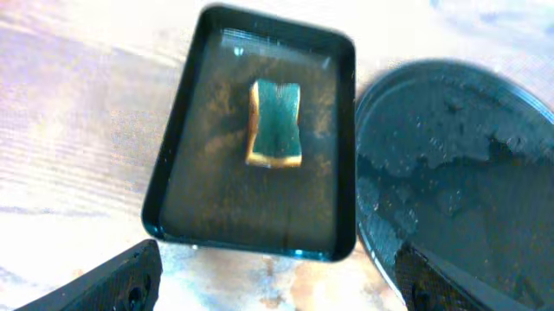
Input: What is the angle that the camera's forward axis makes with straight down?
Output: 24°
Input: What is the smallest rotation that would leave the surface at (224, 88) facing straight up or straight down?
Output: 1°
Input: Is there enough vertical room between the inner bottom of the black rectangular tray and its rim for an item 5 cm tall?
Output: no
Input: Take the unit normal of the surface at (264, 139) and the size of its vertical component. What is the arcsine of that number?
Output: 87°
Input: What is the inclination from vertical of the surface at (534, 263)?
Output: 90°
